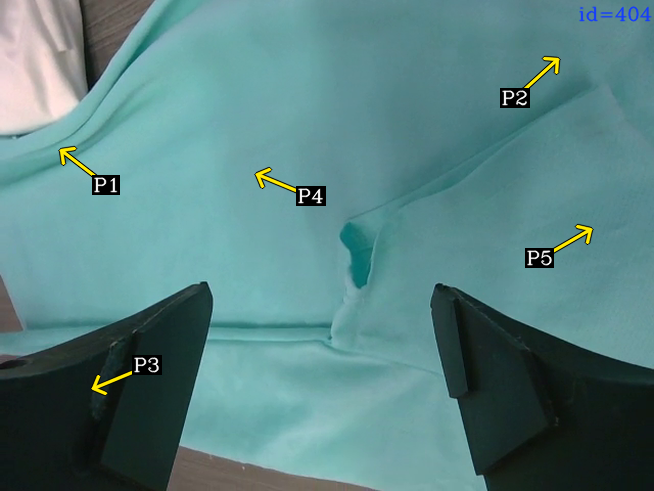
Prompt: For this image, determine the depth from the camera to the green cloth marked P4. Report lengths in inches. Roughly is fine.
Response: 9 in.

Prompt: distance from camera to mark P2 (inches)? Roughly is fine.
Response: 6 in.

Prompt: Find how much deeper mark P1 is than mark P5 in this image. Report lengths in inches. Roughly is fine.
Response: 4 in.

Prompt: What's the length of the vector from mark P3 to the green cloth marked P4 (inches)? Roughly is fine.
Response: 6 in.

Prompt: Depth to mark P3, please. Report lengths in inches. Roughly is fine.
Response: 3 in.

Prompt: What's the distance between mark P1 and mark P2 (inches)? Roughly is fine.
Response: 12 in.

